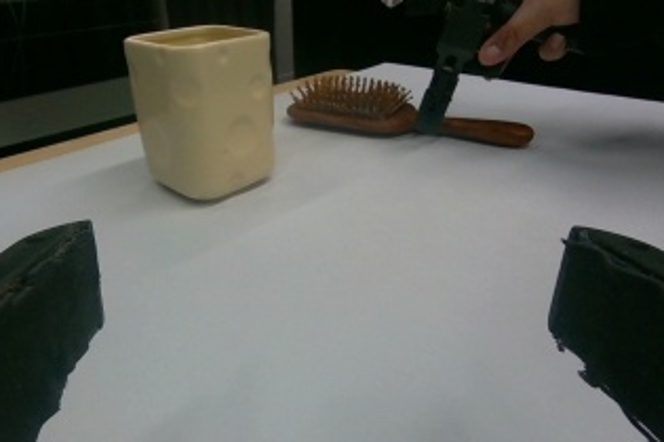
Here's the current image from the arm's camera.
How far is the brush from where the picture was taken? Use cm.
45.4
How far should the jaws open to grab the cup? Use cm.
9.8
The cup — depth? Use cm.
29.8
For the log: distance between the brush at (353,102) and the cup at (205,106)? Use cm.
20.2
